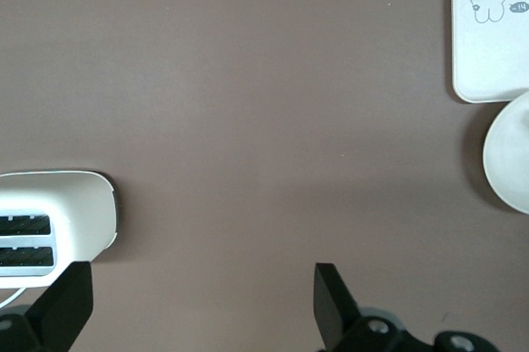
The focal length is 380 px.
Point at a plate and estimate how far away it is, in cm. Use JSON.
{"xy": [510, 138], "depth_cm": 58.0}
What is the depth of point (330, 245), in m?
0.62
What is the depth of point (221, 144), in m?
0.61
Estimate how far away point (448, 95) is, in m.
0.59
